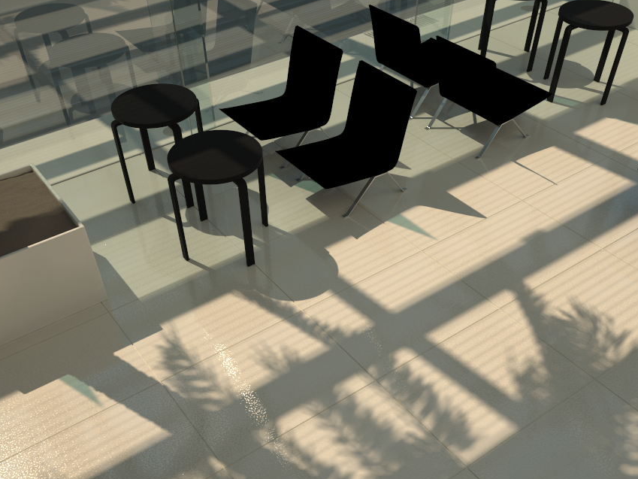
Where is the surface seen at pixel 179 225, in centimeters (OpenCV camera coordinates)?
(-104, -10, 494)

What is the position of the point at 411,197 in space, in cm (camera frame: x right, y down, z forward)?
(79, -35, 579)

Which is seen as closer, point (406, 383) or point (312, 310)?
point (406, 383)

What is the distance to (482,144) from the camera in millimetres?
6469

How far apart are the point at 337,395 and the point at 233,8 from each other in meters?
3.87

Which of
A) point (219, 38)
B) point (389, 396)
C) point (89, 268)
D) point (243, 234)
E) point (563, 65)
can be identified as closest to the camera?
point (389, 396)

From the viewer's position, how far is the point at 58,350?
438cm

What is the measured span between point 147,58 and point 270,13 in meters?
1.28

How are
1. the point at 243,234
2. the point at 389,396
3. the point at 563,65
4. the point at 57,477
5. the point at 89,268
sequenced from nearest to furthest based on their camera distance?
the point at 57,477
the point at 389,396
the point at 89,268
the point at 243,234
the point at 563,65

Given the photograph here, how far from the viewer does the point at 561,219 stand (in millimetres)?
5517

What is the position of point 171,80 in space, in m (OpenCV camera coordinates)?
(-1.33, -1.41, 6.27)

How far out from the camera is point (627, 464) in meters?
3.63

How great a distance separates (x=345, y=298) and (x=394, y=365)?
28.3 inches

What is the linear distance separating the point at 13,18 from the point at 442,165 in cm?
366

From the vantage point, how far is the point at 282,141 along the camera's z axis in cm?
656

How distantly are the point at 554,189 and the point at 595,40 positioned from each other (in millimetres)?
3300

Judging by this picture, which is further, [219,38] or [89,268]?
[219,38]

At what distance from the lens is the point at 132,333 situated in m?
4.50

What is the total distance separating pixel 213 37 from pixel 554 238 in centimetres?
349

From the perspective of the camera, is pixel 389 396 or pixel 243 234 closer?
pixel 389 396

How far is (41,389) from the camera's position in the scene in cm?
410

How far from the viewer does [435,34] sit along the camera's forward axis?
7.57 meters

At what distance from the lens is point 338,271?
502 centimetres
